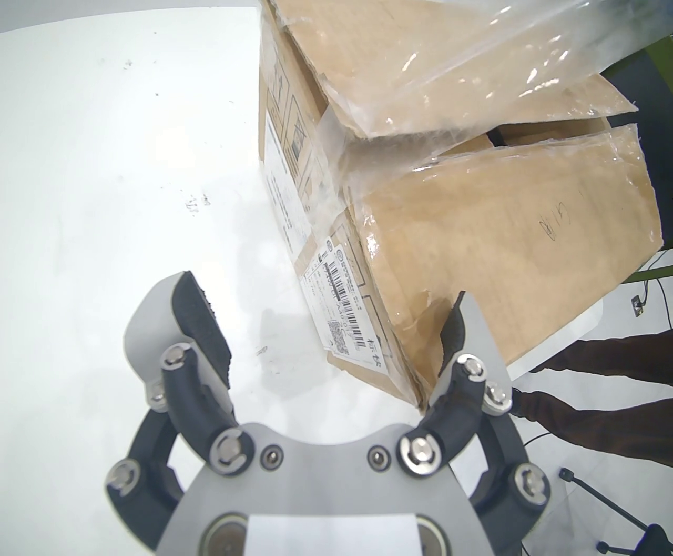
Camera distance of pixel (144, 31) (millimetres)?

~272 millimetres

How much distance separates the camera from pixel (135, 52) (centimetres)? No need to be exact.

~27 centimetres

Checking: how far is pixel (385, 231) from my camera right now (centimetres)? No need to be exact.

~13 centimetres

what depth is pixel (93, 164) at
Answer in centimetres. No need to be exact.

~24 centimetres

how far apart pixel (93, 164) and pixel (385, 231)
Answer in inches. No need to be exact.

~12 inches

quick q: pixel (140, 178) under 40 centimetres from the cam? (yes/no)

yes

